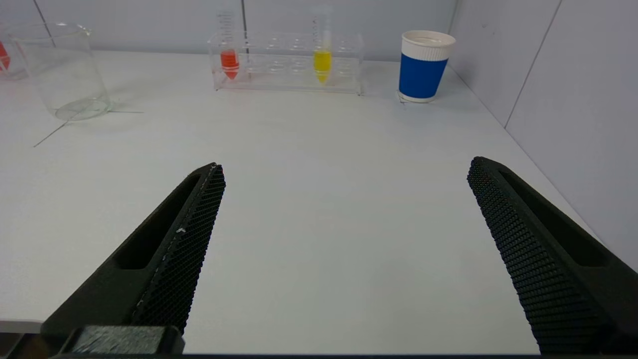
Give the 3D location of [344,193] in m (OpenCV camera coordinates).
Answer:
(0.023, 0.010, 0.331)

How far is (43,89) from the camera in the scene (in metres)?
0.405

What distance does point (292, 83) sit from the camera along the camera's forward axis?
0.525 m

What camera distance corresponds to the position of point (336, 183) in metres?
0.344

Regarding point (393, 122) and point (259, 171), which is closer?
point (259, 171)

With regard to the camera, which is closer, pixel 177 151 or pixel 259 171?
pixel 259 171

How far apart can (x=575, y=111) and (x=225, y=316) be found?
1.239ft

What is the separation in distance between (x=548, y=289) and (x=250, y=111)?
437 millimetres

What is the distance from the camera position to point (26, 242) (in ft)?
0.882

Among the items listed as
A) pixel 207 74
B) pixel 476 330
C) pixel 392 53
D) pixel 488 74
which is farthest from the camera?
pixel 392 53

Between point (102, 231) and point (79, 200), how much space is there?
5.8 centimetres

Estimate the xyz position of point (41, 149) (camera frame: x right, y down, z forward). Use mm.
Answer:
(-325, -39, 374)

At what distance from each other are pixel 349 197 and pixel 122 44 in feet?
2.058

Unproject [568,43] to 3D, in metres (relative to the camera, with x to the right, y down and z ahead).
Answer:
(0.258, -0.147, 0.336)

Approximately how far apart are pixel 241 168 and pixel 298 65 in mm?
262

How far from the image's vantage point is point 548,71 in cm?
36.5

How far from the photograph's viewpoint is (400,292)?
243 mm

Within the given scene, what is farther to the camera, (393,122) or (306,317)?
(393,122)

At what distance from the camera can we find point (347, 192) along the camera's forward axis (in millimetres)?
332

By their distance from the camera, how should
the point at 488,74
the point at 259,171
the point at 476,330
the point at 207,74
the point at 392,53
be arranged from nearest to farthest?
the point at 476,330 → the point at 259,171 → the point at 488,74 → the point at 207,74 → the point at 392,53

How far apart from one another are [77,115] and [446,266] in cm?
48.2

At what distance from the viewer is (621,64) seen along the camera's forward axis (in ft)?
0.910

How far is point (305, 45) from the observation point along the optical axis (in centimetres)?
66.1
